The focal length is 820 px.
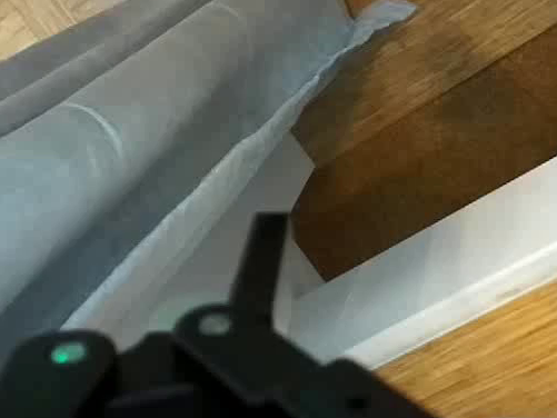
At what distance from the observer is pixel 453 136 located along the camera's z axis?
3.861 ft

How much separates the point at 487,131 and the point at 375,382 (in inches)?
43.78

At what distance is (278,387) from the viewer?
0.10 m

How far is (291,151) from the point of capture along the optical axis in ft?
3.99

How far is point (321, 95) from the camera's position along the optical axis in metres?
1.20

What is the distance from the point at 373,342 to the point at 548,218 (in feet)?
0.45

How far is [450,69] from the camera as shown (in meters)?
1.14

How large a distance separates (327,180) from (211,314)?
1138mm

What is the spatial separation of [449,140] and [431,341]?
71.4 centimetres

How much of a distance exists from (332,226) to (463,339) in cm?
78.4

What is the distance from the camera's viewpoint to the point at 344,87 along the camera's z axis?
118.4 centimetres

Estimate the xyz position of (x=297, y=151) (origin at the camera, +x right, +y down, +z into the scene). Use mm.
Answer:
(30, -87, 1235)

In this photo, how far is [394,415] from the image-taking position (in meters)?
0.09

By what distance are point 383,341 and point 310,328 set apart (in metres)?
0.09

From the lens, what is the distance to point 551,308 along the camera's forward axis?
482mm

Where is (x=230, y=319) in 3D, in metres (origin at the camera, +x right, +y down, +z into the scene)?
(-0.007, 0.016, 0.121)

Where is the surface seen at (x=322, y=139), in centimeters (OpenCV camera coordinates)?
(6.8, -10.6, 122.8)

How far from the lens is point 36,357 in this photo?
0.11 m
